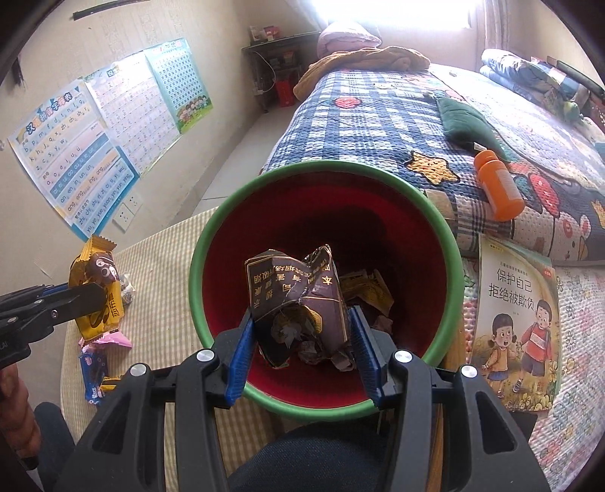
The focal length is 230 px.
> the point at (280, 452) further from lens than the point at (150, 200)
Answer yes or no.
no
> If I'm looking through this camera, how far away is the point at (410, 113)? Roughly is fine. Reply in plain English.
Its depth is about 19 in.
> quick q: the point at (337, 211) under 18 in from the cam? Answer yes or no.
yes
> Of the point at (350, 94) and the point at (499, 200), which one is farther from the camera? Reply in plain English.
The point at (350, 94) is further.
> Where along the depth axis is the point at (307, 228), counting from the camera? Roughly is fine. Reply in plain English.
12 in from the camera.
